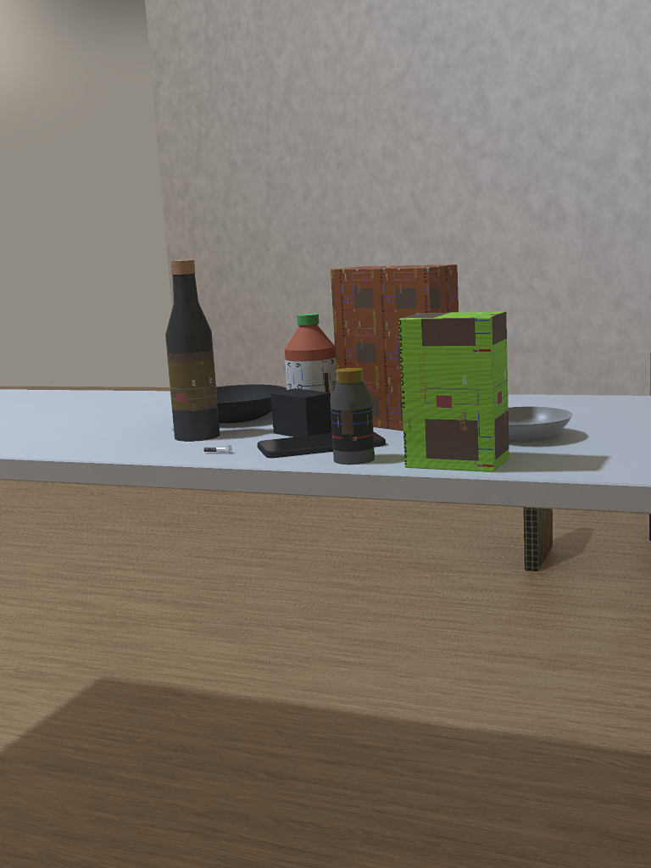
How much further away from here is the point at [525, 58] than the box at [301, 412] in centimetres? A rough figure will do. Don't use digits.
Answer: Two hundred eighty-two centimetres.
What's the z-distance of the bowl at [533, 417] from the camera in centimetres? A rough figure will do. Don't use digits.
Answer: One hundred twenty-six centimetres.
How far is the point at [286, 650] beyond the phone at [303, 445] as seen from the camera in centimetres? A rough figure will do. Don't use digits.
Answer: One hundred sixteen centimetres.
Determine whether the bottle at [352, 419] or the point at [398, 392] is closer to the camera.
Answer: The bottle at [352, 419].
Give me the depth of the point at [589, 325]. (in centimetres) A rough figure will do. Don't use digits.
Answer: Four hundred nine centimetres.
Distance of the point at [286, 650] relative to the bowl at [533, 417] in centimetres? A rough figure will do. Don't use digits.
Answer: One hundred twenty-eight centimetres.
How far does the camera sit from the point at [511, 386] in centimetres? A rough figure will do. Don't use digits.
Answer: Four hundred forty-four centimetres.
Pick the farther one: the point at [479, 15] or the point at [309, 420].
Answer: The point at [479, 15].
